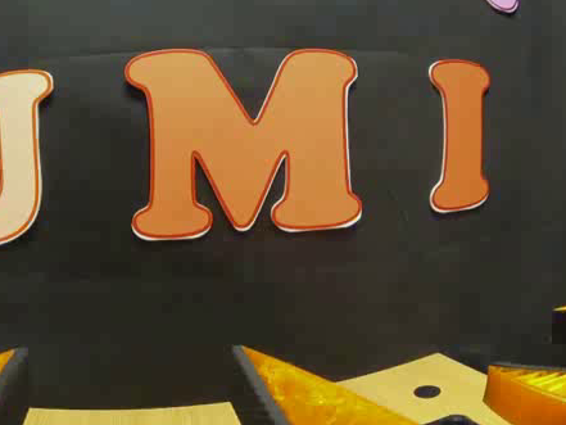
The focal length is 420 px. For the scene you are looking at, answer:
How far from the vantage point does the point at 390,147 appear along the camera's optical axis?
68.5 cm

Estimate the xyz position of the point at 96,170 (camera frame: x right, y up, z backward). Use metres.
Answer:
(-0.261, 0.067, -0.533)

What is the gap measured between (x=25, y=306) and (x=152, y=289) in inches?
7.87

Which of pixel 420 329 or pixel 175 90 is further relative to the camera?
pixel 420 329

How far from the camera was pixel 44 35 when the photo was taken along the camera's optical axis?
497 millimetres

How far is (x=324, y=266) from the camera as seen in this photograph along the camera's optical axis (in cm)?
66.2

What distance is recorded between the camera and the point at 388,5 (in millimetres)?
682

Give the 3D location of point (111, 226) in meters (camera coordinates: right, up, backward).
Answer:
(-0.242, -0.025, -0.547)

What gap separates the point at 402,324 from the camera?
736 millimetres

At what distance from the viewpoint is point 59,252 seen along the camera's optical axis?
1.722ft

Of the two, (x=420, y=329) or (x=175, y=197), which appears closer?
(x=175, y=197)

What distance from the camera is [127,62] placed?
0.535m

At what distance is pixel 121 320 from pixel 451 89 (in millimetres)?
737

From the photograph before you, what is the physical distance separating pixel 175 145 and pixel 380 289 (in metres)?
0.445

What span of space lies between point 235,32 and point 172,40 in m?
0.102

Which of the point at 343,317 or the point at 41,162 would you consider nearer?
the point at 41,162

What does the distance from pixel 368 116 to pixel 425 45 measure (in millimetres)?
238

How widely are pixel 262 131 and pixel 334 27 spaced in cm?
25.9

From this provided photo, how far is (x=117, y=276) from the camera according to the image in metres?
0.557

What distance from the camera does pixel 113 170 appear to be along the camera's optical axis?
0.541 meters

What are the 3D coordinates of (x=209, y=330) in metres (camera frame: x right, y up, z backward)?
(-0.103, -0.209, -0.612)
